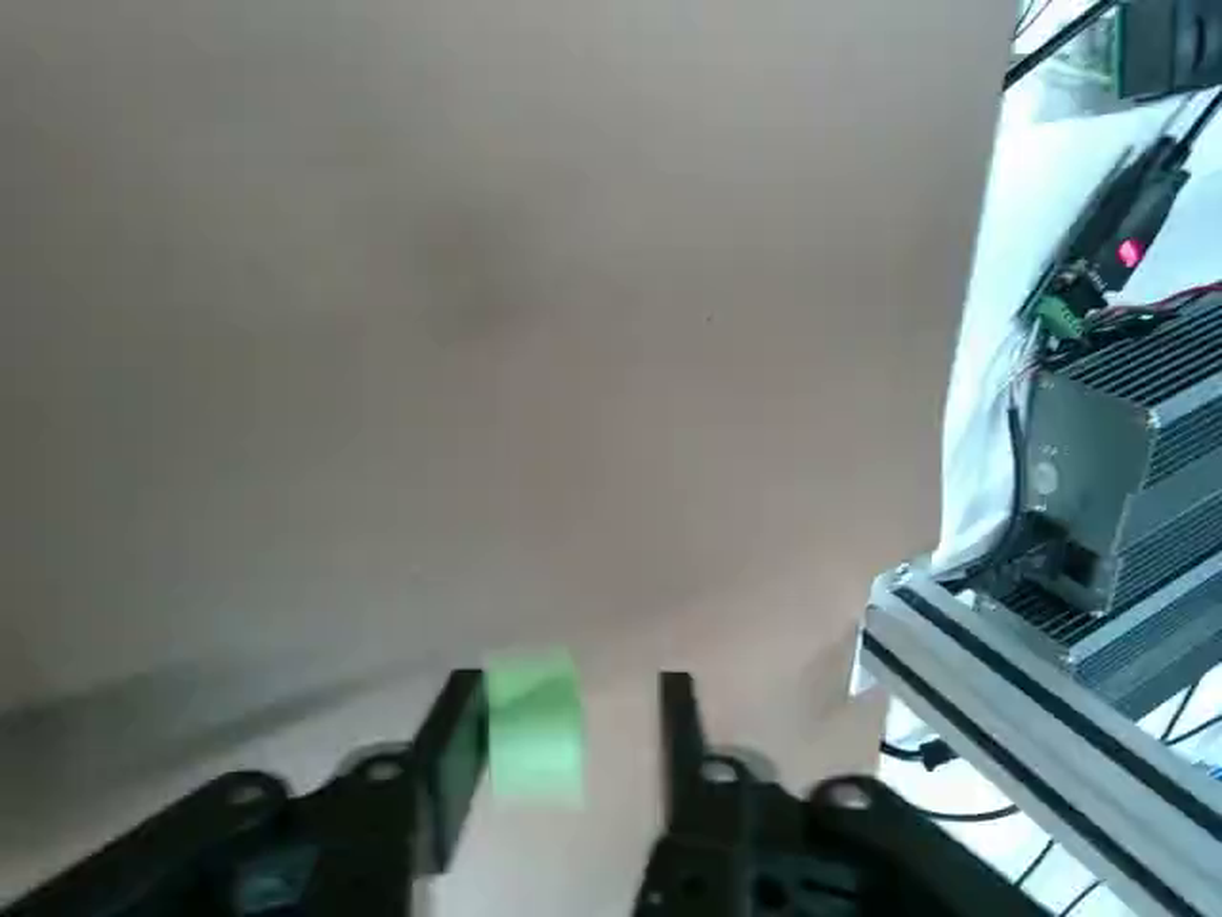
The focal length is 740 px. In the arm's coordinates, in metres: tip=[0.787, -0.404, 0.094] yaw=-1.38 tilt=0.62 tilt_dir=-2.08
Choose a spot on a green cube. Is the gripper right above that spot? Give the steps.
Green cube: at (531, 723)
Where the gripper would land: (565, 693)
Gap right in the image ≈ -0.009 m
Gap up in the image ≈ -0.002 m
Image right, in the arm's axes = (cos(yaw), sin(yaw)) = (cos(-1.38), sin(-1.38)) = (0.190, -0.982)
Image up, in the arm's axes = (-sin(yaw), cos(yaw)) = (0.982, 0.190)
Move = gap right * image right + gap up * image up = -0.009 * (0.190, -0.982) + (-0.002) * (0.982, 0.190) = (-0.004, 0.008) m
Target = tip + move = (0.787, -0.404) + (-0.004, 0.008) = (0.783, -0.396) m
Length of the move = sqrt((-0.004)^2 + 0.008^2) = 0.009 m
Lined up (within 0.02 m)? 0.009 < 0.02, so yes
